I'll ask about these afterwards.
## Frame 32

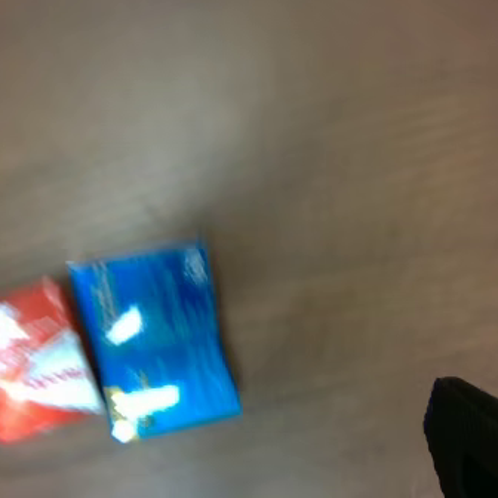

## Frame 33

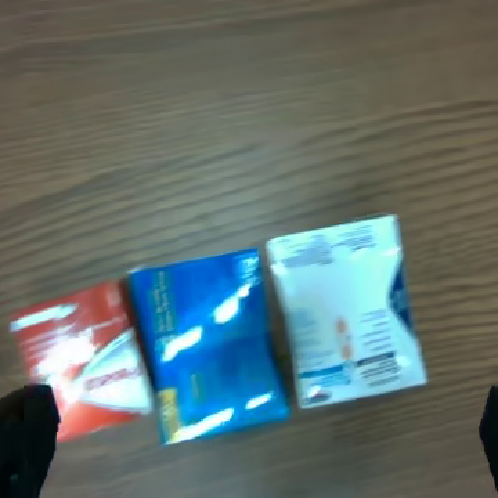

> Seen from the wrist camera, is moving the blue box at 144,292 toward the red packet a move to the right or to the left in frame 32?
left
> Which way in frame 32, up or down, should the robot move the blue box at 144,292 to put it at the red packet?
down
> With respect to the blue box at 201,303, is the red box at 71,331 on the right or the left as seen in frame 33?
left
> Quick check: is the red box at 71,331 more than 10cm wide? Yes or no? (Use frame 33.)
no
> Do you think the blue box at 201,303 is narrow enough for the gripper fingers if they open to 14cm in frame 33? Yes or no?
yes
